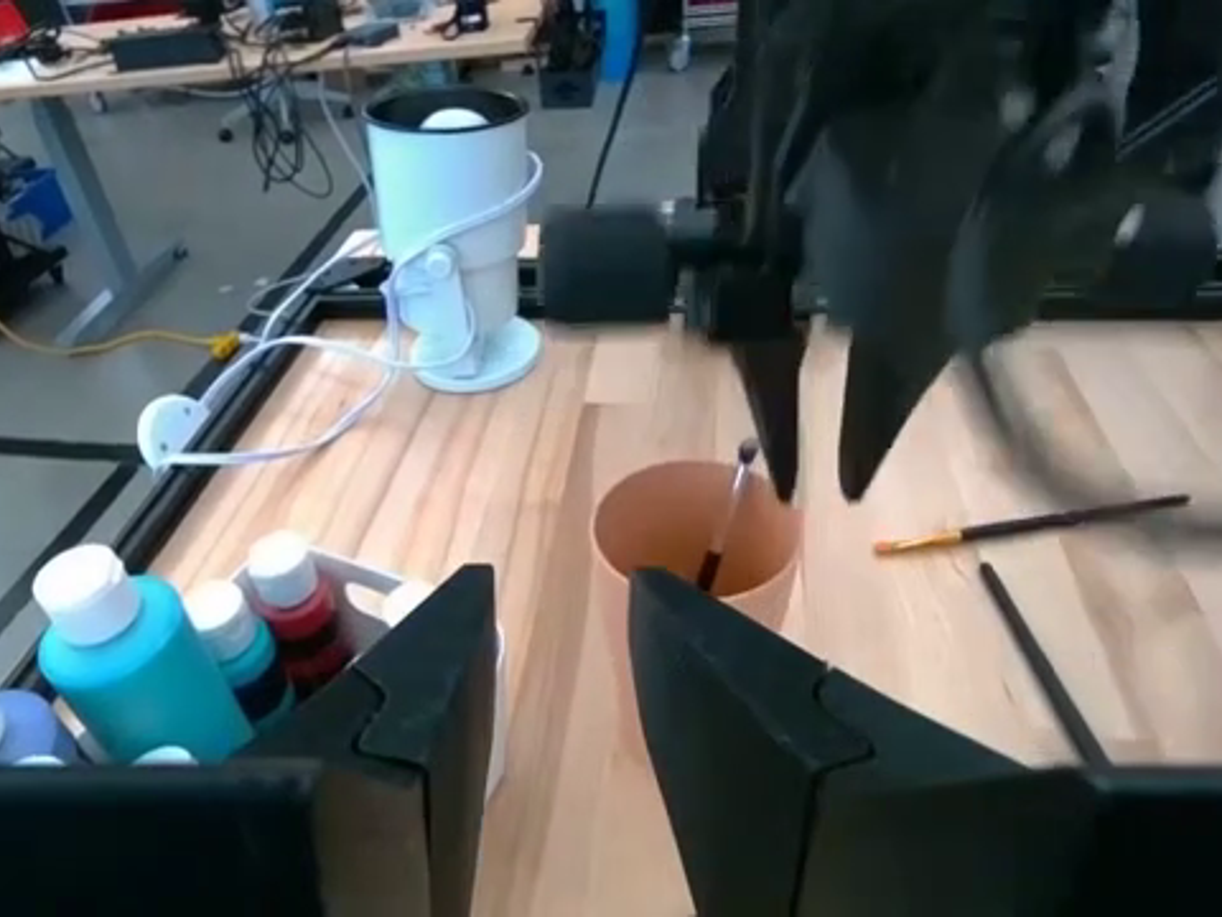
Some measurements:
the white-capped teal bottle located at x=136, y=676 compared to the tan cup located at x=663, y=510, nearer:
The white-capped teal bottle.
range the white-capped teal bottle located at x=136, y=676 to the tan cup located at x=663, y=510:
20.1 cm.
